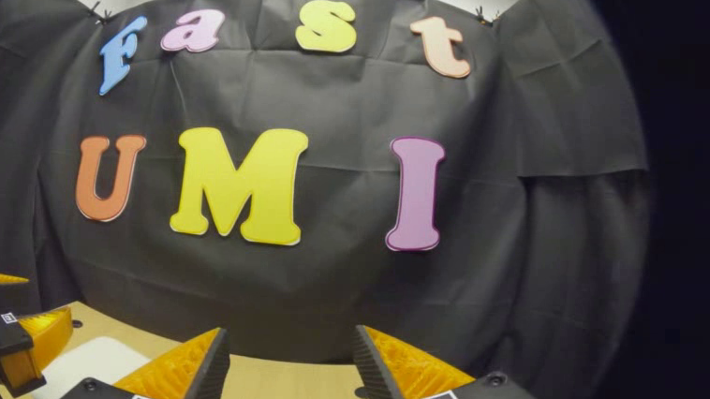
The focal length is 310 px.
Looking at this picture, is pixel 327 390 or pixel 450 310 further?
pixel 450 310

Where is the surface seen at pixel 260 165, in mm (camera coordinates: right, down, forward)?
(-233, -102, 749)

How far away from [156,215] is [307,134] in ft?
1.623

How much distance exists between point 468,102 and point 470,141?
0.143 metres

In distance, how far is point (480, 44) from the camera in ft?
3.233

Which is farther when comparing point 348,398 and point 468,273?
point 468,273

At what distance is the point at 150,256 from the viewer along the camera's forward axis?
0.716 m

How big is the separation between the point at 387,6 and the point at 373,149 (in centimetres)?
65.3

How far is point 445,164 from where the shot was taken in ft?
2.755

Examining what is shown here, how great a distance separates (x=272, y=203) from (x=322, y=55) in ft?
1.705

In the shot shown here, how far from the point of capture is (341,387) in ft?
2.086

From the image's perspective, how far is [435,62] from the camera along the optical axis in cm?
90.3

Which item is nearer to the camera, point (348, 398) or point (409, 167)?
point (348, 398)

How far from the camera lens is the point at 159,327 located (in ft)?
2.296

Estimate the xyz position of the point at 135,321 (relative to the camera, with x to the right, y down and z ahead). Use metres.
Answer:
(-0.663, 0.426, 0.700)

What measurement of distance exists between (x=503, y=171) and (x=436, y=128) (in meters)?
0.303

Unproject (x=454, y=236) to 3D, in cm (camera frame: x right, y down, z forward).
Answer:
(29.2, 11.1, 85.5)

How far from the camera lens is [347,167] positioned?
2.520ft

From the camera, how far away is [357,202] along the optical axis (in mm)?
752

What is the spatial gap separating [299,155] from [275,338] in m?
0.546

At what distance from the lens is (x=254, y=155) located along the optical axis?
754 millimetres
